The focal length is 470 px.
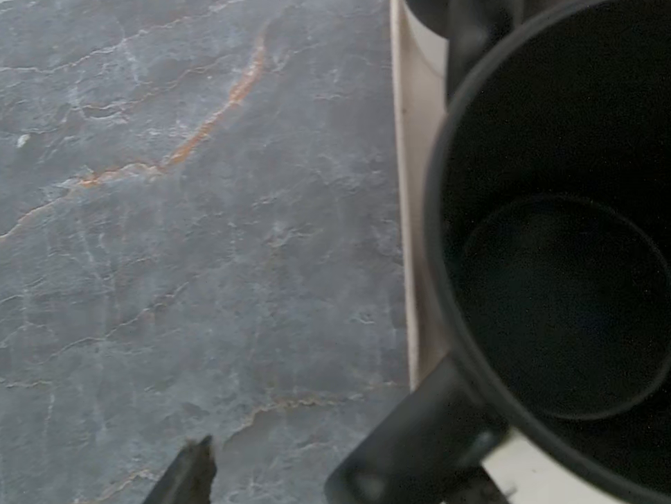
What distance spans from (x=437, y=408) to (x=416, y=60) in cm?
14.6

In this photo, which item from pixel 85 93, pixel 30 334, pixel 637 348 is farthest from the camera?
pixel 85 93

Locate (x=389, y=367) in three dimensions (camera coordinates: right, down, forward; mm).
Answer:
(19, 38, 173)

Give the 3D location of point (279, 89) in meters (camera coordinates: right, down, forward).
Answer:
(-0.026, -0.072, 0.210)

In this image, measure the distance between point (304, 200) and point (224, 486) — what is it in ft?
0.34

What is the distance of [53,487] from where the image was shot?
0.19m

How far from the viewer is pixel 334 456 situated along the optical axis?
171 mm

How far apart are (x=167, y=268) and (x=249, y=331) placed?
0.156 feet

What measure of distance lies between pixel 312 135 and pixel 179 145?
6.6cm

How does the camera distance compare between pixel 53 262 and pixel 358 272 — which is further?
pixel 53 262

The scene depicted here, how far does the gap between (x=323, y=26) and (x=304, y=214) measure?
8.8 centimetres

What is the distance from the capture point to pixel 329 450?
171 mm

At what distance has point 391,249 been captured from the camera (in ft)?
0.60

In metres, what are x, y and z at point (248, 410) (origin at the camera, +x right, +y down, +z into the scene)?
(-0.033, 0.055, 0.181)

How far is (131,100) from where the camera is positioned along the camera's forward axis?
228 millimetres

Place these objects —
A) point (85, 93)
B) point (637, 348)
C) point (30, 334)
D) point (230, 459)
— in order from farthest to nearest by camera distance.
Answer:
point (85, 93)
point (30, 334)
point (230, 459)
point (637, 348)

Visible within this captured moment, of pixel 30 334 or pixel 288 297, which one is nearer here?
pixel 288 297

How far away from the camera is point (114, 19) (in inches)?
9.62

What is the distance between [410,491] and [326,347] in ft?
0.32

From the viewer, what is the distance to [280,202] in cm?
19.7

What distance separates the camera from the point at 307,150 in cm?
20.0

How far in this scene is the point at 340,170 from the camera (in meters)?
0.19
